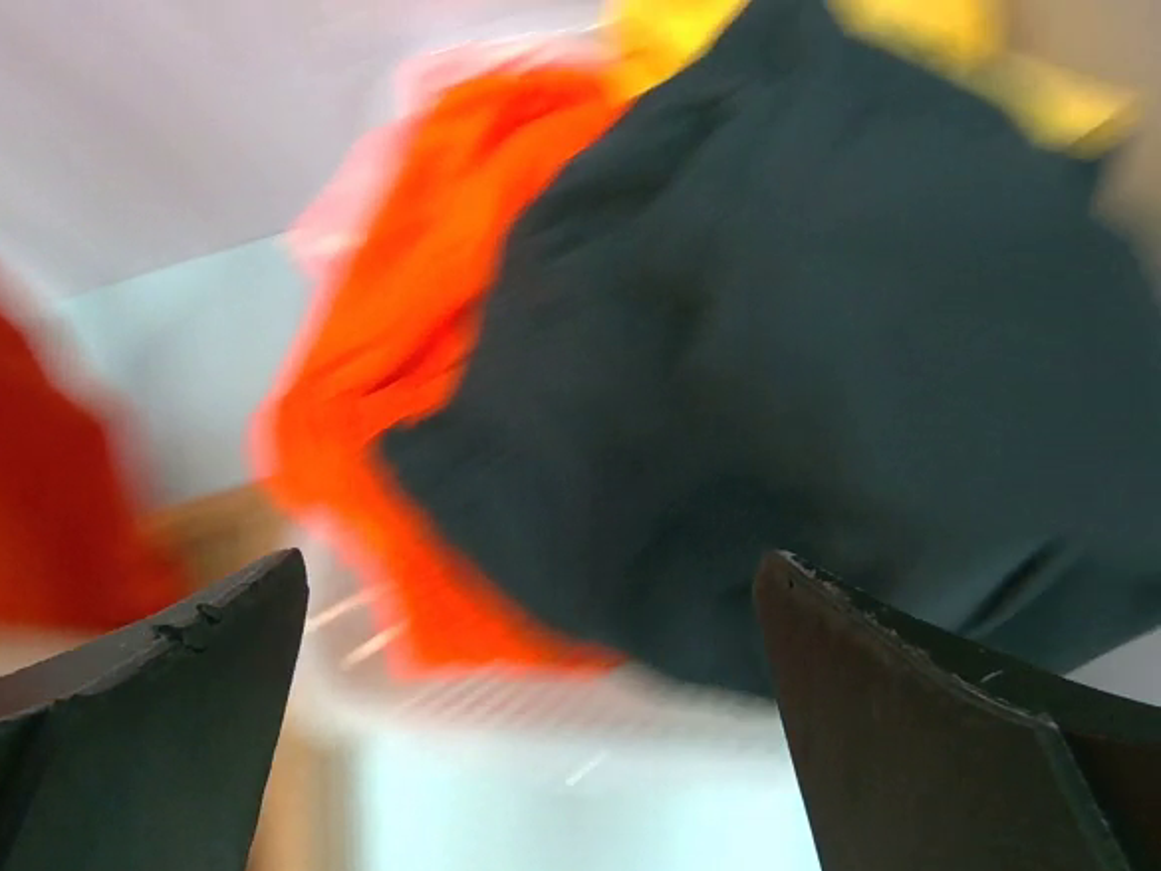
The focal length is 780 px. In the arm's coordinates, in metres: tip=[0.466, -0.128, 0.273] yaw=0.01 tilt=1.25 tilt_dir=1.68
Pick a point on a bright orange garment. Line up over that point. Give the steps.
Bright orange garment: at (382, 366)
Where the gripper would land: (651, 667)
Offset right in the picture: about -0.107 m
Offset up in the picture: about 0.129 m
Picture right, in the arm's axes = (cos(yaw), sin(yaw)) = (cos(0.01), sin(0.01)) = (1.000, 0.010)
Picture up, in the arm's axes = (-sin(yaw), cos(yaw)) = (-0.010, 1.000)
Move = offset right * picture right + offset up * picture up = -0.107 * (1.000, 0.010) + 0.129 * (-0.010, 1.000) = (-0.108, 0.128) m
Target = tip + move = (0.466, -0.128) + (-0.108, 0.128) = (0.358, 0.000) m
Distance to move = sqrt((-0.108)^2 + 0.128^2) = 0.167 m
Lined up already (within 0.02 m)? 0.167 >= 0.02, so no
